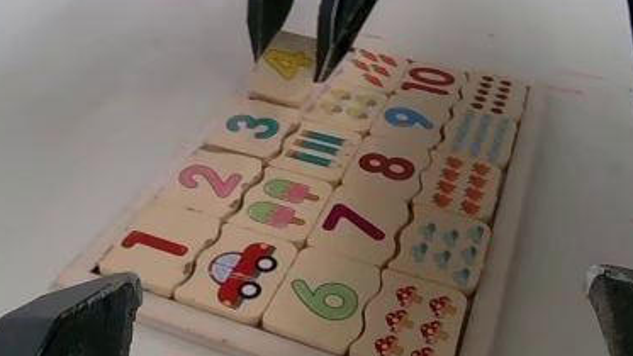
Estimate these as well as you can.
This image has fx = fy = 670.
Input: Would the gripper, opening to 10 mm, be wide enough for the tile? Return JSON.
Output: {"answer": false}
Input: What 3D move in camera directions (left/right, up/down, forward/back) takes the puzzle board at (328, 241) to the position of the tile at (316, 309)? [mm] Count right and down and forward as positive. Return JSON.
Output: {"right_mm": -4, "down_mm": 20, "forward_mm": -23}
